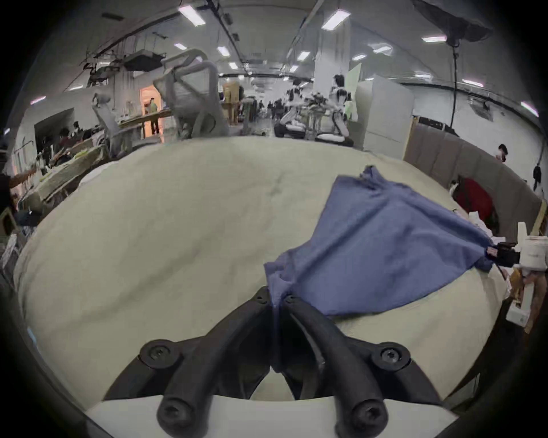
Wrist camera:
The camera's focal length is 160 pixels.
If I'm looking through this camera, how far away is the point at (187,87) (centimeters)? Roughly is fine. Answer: 60 cm.
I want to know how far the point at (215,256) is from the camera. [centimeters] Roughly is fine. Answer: 18 cm.
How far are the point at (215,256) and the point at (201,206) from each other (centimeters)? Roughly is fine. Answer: 12 cm.
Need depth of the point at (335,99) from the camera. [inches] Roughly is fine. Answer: 83 in.
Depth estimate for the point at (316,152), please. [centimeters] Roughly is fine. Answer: 65 cm.
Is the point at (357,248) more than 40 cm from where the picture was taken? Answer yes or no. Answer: No.
